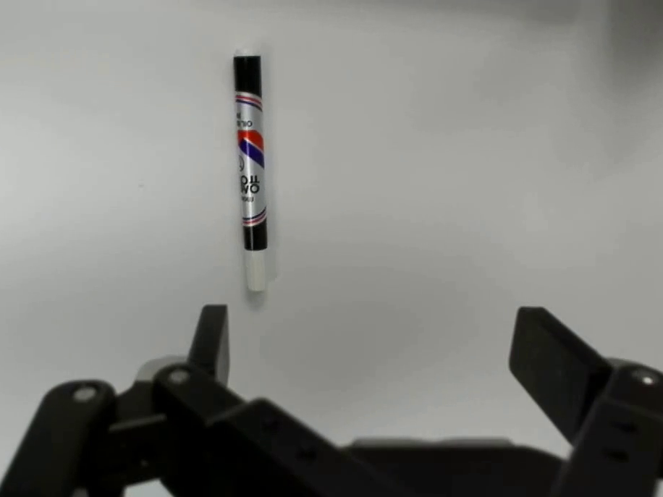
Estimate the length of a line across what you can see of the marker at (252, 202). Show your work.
Physical size ≈ 14.6 cm
Endpoints: (246, 52), (257, 291)
Size in the image = sqrt((257 - 246)^2 + (291 - 52)^2) = 239 px
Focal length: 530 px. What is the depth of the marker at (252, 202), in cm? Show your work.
Distance from the camera = focal length * physical size / size in the image = 530 * 14.6 / 239 = 32.4 cm
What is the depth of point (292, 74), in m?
0.317
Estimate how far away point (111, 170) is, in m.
0.327
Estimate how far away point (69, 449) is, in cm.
9.2
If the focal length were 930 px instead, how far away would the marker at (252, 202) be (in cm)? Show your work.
Distance from the camera = focal length * physical size / size in the image = 930 * 14.6 / 239 = 56.8 cm
